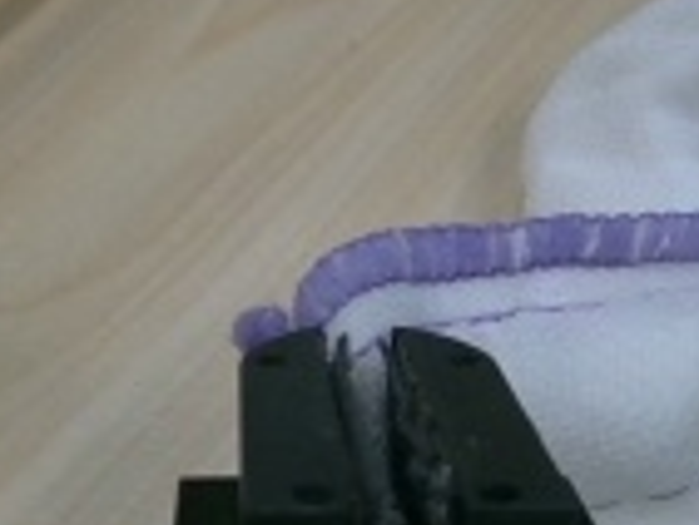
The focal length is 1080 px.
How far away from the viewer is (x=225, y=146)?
0.182 meters

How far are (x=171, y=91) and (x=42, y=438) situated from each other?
70mm

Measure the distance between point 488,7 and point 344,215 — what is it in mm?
58

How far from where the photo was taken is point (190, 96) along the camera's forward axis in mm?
189

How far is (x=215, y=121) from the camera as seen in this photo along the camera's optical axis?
0.185 m

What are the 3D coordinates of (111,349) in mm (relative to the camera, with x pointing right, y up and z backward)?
(-35, -13, -156)

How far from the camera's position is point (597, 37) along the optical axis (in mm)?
202

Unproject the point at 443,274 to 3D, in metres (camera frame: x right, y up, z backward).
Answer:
(0.012, -0.002, -0.142)

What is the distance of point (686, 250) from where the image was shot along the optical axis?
14.1 centimetres

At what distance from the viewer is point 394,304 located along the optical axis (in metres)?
0.138

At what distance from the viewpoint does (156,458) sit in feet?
0.478

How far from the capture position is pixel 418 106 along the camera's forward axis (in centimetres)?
18.9

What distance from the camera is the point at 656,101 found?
172mm

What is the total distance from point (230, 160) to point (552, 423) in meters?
0.080

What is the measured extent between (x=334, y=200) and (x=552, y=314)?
4.9 centimetres

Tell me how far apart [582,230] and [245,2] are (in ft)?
0.293

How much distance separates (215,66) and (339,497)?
13.0 centimetres

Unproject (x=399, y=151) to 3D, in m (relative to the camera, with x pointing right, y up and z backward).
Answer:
(0.008, 0.018, -0.183)
